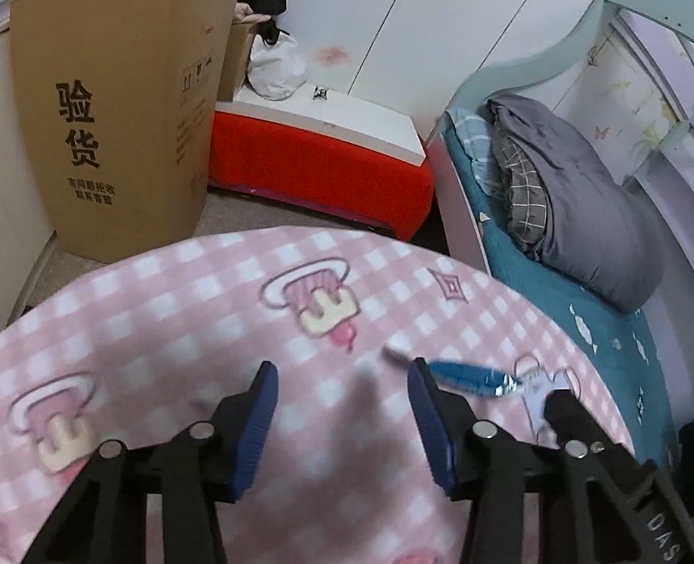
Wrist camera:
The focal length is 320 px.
[INFO] depth of the spot at pixel <162, 99>: 43.3 cm
[INFO] farthest of the spot at pixel <372, 193> and the spot at pixel <190, 39>: The spot at pixel <372, 193>
[INFO] the spot at pixel <610, 375> distance from viewpoint: 72.0 cm
[INFO] the spot at pixel <412, 418> range from camera: 14.5 cm
[INFO] which farther the spot at pixel <236, 39> vs the spot at pixel <514, 156>: The spot at pixel <514, 156>
[INFO] spatial distance the spot at pixel <412, 418> to the spot at pixel <514, 156>: 92.0 cm
